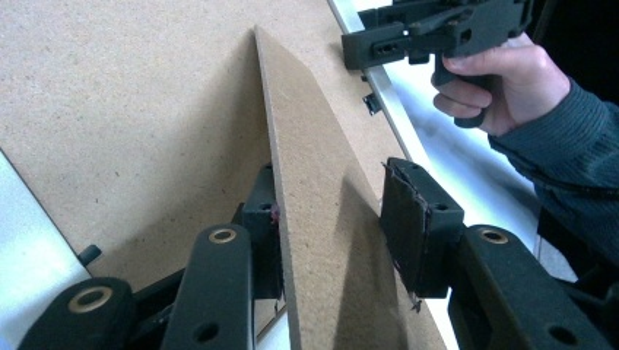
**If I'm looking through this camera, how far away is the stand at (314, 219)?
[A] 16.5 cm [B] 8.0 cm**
[B]

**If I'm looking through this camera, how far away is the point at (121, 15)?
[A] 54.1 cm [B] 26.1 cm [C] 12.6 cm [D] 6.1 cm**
[C]

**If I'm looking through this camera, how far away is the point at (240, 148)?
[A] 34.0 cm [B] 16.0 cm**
[B]

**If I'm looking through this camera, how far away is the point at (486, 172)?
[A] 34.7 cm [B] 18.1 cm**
[A]

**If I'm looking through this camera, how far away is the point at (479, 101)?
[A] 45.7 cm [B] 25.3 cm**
[B]

